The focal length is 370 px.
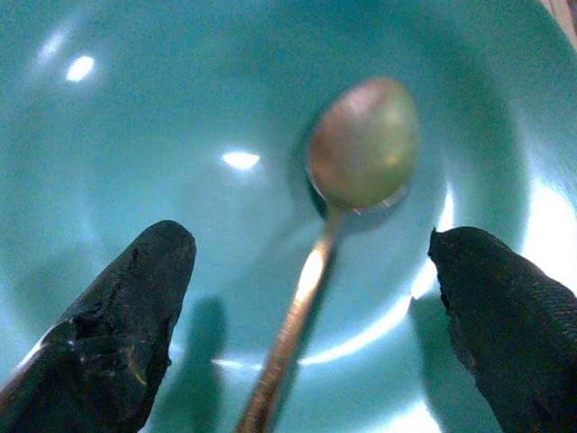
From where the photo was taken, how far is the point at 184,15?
137 mm

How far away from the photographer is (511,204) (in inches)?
4.52

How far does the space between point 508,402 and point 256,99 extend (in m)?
0.12

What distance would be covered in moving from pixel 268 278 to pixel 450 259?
0.06m

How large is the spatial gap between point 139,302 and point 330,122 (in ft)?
0.28

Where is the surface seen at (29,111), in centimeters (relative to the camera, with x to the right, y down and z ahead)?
(-9.0, -3.5, 12.8)

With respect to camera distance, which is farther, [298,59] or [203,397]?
[298,59]

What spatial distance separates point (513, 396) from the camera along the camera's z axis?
0.225 feet

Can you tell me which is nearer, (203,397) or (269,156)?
(203,397)

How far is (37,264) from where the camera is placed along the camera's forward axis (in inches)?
4.69

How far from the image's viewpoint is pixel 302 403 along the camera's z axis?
0.352 feet

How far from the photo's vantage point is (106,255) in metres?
0.12

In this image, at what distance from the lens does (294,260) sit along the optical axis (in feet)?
0.40

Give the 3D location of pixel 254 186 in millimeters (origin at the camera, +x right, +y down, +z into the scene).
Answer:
(-12, -9, 130)

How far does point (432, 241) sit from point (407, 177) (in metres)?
0.03

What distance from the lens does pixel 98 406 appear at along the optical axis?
61 millimetres
